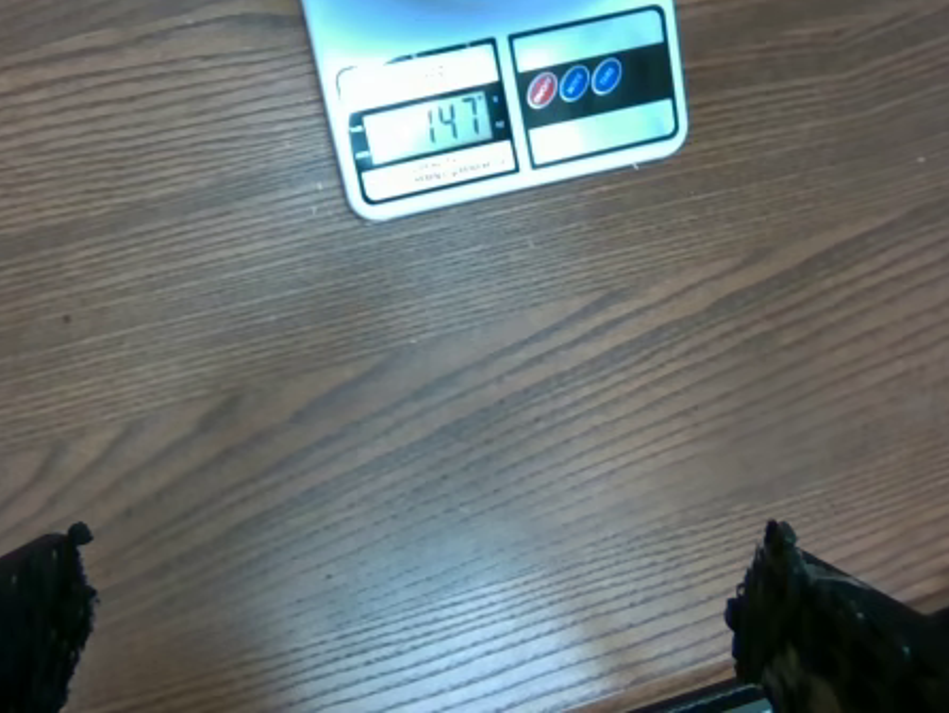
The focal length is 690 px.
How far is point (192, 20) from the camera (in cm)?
29.4
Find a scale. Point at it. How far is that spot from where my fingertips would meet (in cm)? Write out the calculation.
Where the fingertips would meet: pixel (420, 576), depth: about 9.5 cm
Scale: pixel (503, 88), depth: about 29.1 cm
Ahead = object depth - fingertip depth = 29.1 - 9.5 = 19.6 cm
Right of the fingertips: about 3.3 cm
Down from the fingertips: about -13.6 cm
Straight-line distance = sqrt(ahead^2 + right^2 + down^2) = sqrt(19.6^2 + 3.3^2 + (-13.6)^2) = 24.1 cm
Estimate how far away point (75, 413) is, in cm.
30.4
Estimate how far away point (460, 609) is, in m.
0.33
